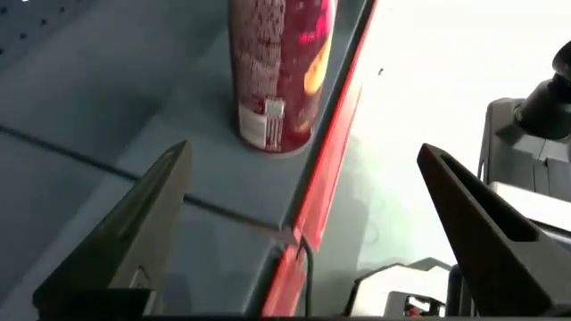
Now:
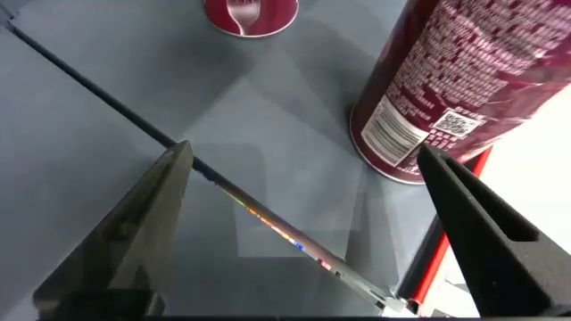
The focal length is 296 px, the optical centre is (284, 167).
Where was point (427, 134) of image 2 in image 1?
[266, 118]
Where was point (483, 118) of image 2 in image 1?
[282, 99]
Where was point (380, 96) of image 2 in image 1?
[238, 103]
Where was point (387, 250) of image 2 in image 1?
[273, 199]
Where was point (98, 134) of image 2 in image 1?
[50, 177]
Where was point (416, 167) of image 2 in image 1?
[275, 143]
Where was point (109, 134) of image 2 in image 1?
[59, 175]
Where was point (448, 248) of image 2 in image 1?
[314, 189]
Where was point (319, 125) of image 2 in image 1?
[216, 134]
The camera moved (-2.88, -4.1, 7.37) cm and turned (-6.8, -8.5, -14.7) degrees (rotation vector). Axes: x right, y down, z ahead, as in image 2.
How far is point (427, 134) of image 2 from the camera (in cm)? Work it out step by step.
Same point in image 1: (266, 118)
Lens distortion: small
Corrected for the turn = (266, 118) rotated by (6.8, 8.5, 14.7) degrees = (328, 84)
Shift in x = 328 − 427 = -99 px
Pixels from centre = 328 − 284 = 44 px
Depth = (focal length × move right − pixels from centre × move ahead) ÷ shift = (296 × (-2.88) − 44 × 7.37) ÷ (-99) = (-852.48 − 324.28) ÷ (-99) = -1176.76 ÷ (-99) = 11.9 cm
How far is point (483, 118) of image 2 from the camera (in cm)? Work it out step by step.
Same point in image 1: (282, 99)
Lens distortion: small
Corrected for the turn = (282, 99) rotated by (6.8, 8.5, 14.7) degrees = (349, 67)
Shift in x = 349 − 483 = -134 px
Pixels from centre = 349 − 284 = 65 px
Depth = (focal length × move right − pixels from centre × move ahead) ÷ shift = (296 × (-2.88) − 65 × 7.37) ÷ (-134) = (-852.48 − 479.05) ÷ (-134) = -1331.53 ÷ (-134) = 9.9 cm
